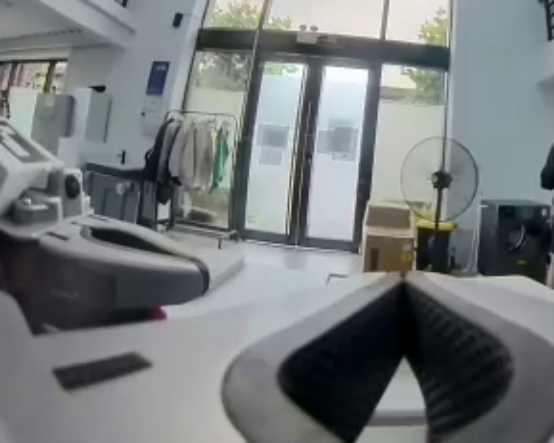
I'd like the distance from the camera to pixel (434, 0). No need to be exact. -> Roughly 2.8 meters
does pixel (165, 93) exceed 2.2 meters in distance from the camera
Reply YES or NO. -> YES
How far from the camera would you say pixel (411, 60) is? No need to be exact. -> Roughly 3.1 meters
